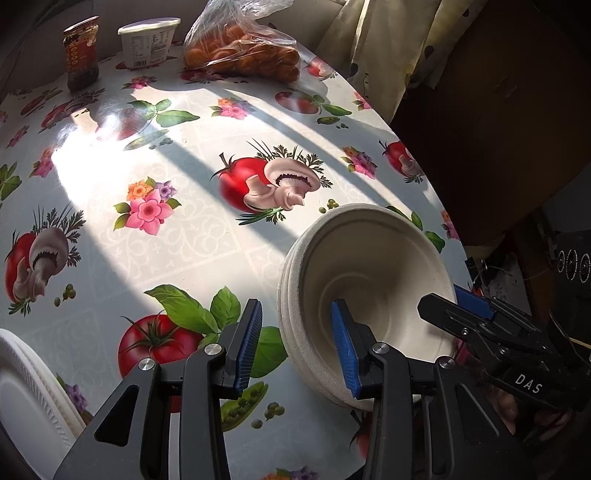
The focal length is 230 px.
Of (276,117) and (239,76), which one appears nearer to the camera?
(276,117)

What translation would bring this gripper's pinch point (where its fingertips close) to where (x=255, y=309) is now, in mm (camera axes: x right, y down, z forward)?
(-19, -4, -21)

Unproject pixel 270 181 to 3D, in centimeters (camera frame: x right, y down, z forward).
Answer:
(-2.2, -6.2, 20.5)

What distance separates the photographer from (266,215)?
0.188m

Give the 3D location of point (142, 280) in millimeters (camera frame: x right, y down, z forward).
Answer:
(-105, 22, 132)

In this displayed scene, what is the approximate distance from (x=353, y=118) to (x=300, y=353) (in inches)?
14.20

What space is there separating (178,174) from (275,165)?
0.094 m

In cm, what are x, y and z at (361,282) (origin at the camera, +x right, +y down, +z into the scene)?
(5.1, 2.6, 16.5)

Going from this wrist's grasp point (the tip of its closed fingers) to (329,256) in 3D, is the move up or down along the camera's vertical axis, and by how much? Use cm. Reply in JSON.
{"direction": "up", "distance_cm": 2.9}

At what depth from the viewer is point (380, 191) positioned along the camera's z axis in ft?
0.844

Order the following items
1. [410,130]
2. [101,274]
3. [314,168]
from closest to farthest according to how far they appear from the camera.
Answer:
1. [101,274]
2. [314,168]
3. [410,130]

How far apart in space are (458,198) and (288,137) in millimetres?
861

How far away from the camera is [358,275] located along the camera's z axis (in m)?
0.164

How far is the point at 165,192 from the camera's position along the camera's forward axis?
0.538 ft

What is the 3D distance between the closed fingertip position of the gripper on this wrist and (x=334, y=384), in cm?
5.4

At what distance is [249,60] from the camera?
0.263 m

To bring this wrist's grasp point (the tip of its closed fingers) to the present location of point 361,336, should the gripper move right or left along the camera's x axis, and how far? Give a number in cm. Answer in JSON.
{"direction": "right", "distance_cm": 2.8}

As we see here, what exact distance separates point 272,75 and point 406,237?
0.338 meters

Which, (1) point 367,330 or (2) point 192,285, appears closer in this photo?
(1) point 367,330

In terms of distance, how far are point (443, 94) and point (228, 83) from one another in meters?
0.866

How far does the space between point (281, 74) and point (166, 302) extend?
14.53 inches

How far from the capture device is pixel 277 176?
8.29 inches

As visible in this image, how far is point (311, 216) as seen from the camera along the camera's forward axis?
0.203 metres

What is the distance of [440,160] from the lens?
2.471ft

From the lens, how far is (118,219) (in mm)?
140

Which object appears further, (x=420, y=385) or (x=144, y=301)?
(x=144, y=301)

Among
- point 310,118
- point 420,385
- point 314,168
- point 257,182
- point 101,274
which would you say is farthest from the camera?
point 310,118
